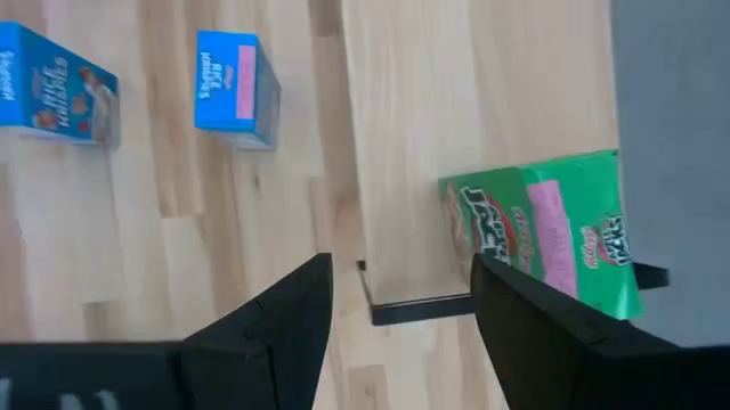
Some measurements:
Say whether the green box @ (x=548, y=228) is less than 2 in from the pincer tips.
no
